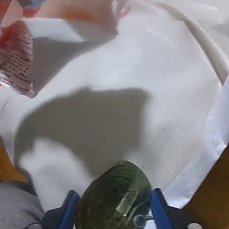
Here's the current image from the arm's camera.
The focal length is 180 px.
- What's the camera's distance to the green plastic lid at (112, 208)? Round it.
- The depth is 10 centimeters.
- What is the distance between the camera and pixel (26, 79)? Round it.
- Roughly 9 centimeters from the viewpoint.
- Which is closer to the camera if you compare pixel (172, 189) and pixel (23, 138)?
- Pixel (172, 189) is the nearer one.
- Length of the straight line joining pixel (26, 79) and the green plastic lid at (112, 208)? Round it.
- Estimated: 9 centimeters.
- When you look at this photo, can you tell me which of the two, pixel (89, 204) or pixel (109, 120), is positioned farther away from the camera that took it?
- That's pixel (109, 120).
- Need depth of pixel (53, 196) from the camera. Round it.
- Close to 12 centimeters.
